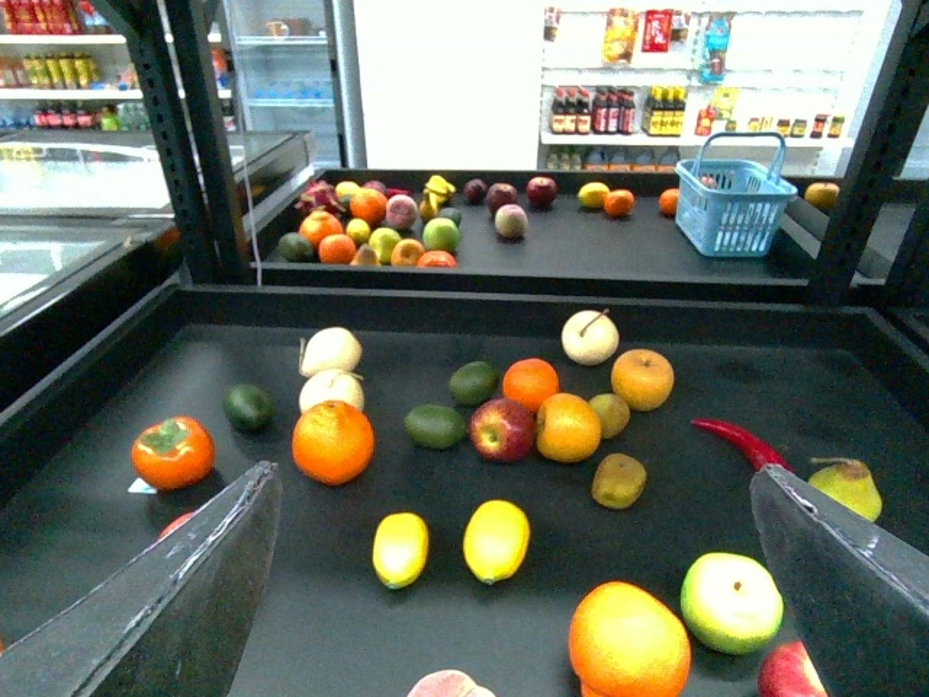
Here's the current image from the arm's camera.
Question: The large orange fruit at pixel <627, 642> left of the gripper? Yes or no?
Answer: No

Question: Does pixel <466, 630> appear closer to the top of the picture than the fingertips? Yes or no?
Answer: No.

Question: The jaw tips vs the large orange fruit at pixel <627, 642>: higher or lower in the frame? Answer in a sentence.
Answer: The jaw tips are higher in the frame.

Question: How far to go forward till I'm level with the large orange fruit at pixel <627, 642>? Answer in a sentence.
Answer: The forward offset of the large orange fruit at pixel <627, 642> from the gripper's fingertips along the approach axis is 20.2cm.

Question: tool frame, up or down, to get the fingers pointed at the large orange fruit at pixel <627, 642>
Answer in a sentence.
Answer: In gripper coordinates, pointing straight at the large orange fruit at pixel <627, 642> requires the gripper to move down.

